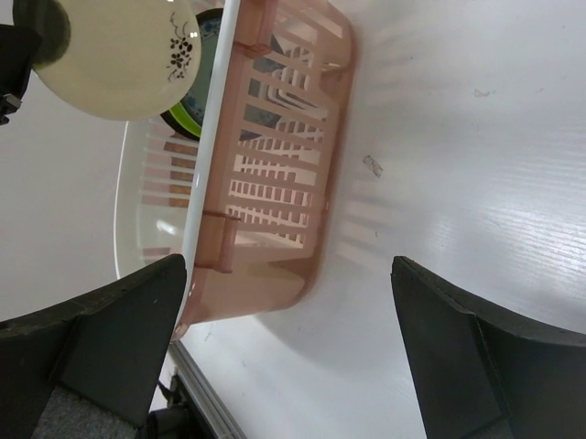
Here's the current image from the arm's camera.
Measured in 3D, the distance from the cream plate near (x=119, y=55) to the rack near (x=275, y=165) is 184 mm.
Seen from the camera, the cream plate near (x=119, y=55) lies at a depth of 339 mm.
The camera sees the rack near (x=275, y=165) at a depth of 332 mm.
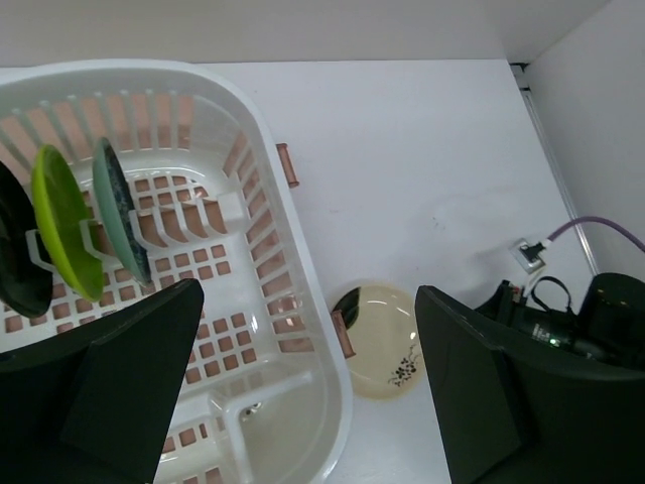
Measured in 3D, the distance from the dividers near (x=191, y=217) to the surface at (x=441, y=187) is 392 mm.
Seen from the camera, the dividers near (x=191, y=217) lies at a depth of 458 mm.
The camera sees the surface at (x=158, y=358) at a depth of 115 mm.
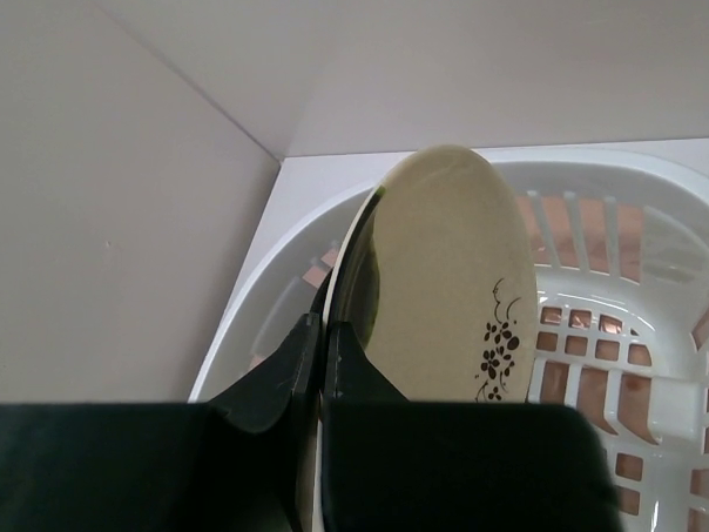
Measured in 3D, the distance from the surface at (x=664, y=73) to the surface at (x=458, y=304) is 270 mm.
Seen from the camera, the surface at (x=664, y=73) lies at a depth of 340 mm.
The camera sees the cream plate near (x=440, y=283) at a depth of 204 mm.
